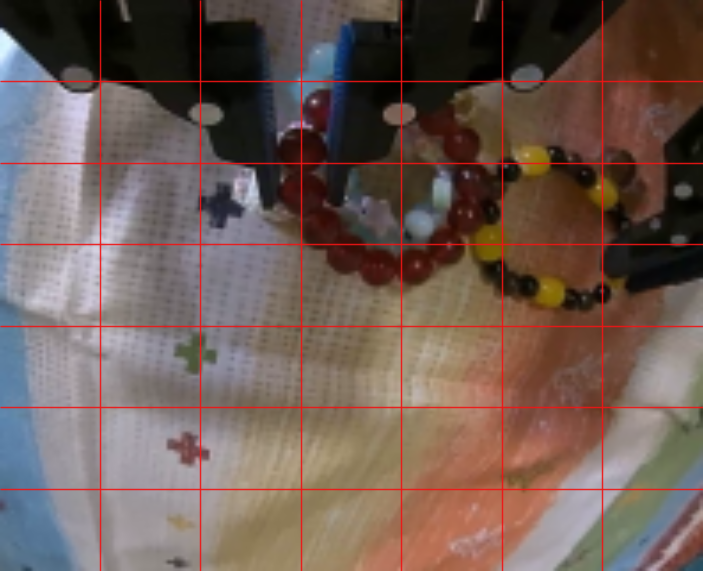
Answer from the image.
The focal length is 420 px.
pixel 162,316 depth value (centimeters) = 14
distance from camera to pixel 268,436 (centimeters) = 17
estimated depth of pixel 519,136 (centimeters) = 15
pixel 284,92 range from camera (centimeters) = 13
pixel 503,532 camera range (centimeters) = 23
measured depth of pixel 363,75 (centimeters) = 7
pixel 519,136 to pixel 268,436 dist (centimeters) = 16
